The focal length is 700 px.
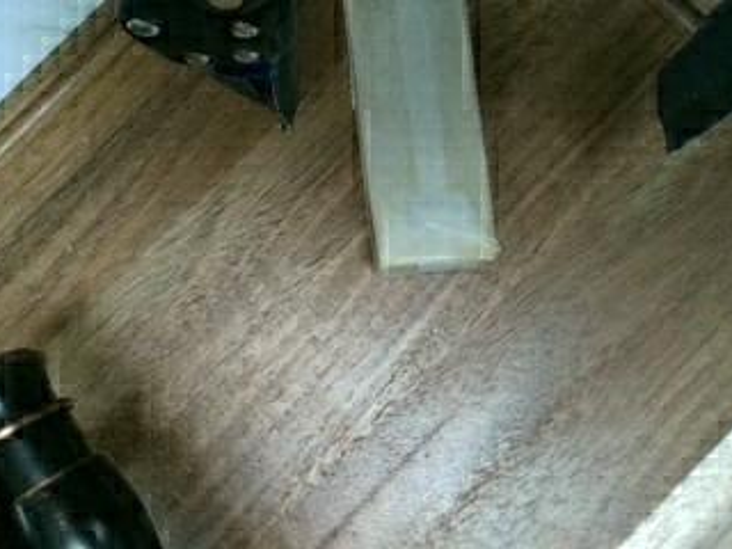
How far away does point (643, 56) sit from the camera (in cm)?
22.0

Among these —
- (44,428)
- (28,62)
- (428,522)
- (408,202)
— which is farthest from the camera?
(28,62)

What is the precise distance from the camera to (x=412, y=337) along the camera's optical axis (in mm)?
214

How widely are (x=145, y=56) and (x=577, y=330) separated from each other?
15.8 cm

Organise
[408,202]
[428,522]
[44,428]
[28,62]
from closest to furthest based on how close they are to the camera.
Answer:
1. [44,428]
2. [408,202]
3. [428,522]
4. [28,62]

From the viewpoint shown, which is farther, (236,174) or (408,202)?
(236,174)

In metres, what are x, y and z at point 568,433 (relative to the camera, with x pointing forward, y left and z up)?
(0.212, -0.059, -0.047)

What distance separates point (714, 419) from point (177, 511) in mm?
161

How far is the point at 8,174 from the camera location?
217 mm

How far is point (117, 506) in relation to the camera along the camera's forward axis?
14.7 centimetres

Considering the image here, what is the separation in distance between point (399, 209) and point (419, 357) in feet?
0.170

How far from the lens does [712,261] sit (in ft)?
0.707

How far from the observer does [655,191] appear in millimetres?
217

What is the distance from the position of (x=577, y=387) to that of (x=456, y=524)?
0.054 meters

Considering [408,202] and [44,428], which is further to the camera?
[408,202]

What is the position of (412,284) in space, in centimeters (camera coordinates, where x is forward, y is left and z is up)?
(21.5, -1.4, -0.3)

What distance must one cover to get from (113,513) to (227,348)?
73mm

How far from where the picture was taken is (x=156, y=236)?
216 millimetres

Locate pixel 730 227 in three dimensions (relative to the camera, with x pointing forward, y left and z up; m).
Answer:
(0.216, -0.109, 0.014)

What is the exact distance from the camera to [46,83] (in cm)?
21.9

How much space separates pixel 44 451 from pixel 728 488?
18.5cm

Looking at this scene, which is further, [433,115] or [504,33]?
[504,33]

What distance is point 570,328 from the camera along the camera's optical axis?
214mm
